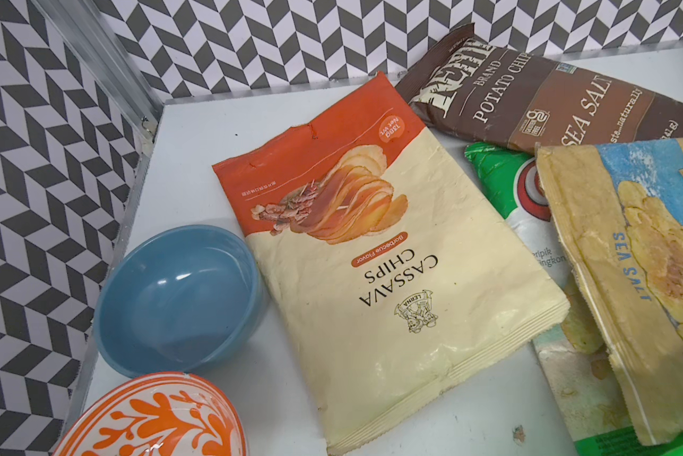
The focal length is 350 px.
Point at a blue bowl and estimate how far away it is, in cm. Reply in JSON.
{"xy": [180, 302], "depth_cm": 30.1}
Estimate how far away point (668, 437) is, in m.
0.213
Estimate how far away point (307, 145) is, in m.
0.330
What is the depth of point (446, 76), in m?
0.353
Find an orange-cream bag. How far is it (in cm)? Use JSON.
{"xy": [411, 288], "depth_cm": 25.6}
